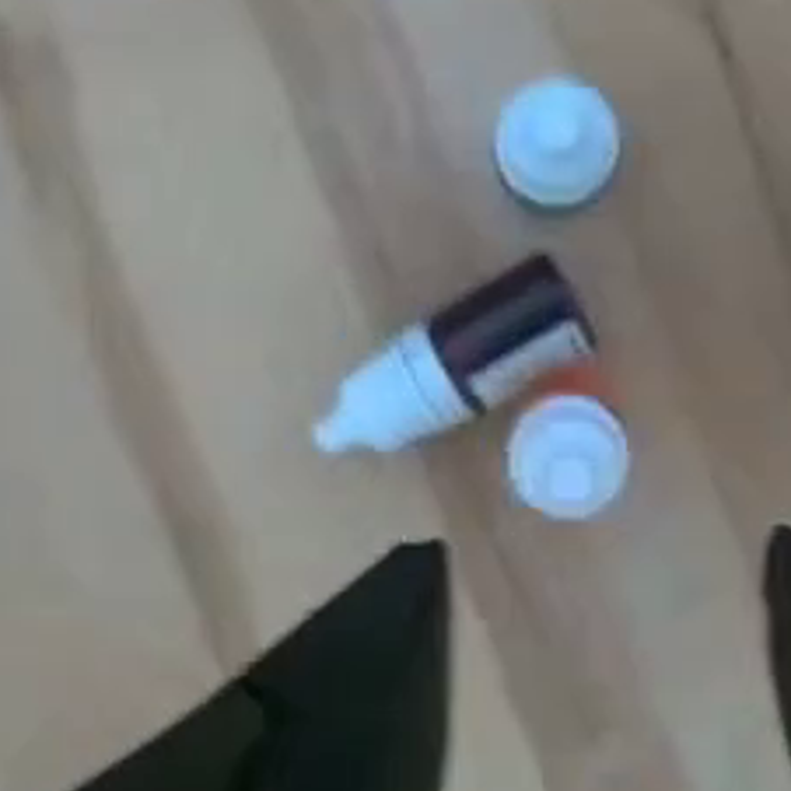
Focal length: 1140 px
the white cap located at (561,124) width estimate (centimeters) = 1.7
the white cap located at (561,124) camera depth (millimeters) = 153
